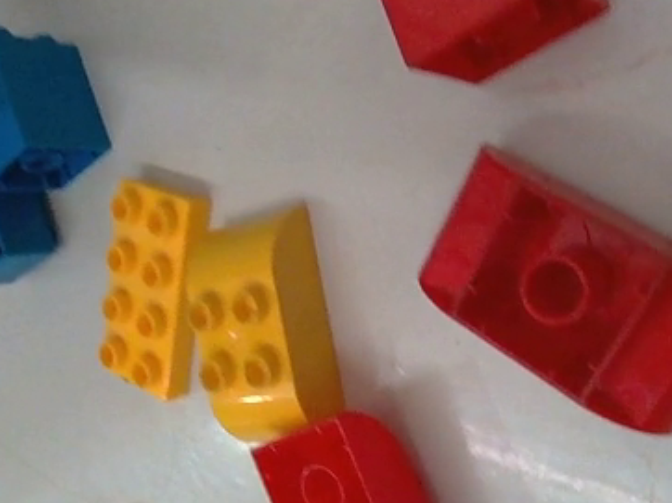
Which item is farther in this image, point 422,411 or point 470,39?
point 422,411

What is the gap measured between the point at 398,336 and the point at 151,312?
0.078 m

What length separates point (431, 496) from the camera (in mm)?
180

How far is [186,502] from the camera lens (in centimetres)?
23.4

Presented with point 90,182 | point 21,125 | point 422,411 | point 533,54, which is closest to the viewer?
point 533,54

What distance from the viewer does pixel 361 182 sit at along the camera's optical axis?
185 mm

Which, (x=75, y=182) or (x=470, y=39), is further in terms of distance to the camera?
(x=75, y=182)

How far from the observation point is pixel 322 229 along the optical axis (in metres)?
0.193

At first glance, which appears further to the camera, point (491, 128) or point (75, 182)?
point (75, 182)

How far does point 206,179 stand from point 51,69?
6.6cm

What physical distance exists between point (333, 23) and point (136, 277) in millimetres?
96

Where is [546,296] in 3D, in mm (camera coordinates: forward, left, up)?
(139, -40, -9)

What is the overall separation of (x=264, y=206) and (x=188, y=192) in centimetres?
3.0

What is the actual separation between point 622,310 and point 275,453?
9.0cm

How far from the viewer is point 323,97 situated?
0.622ft

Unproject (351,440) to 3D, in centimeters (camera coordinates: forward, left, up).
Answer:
(16.5, -0.4, -4.4)

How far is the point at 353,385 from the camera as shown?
19.1cm

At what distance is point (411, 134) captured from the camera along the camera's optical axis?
17.6cm

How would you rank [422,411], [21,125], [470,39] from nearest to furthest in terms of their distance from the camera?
[470,39] < [422,411] < [21,125]

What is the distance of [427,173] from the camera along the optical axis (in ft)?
0.571

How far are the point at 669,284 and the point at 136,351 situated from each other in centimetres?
15.9

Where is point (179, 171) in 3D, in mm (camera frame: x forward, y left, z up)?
(222, 47, 24)

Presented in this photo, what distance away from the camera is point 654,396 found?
0.130 meters
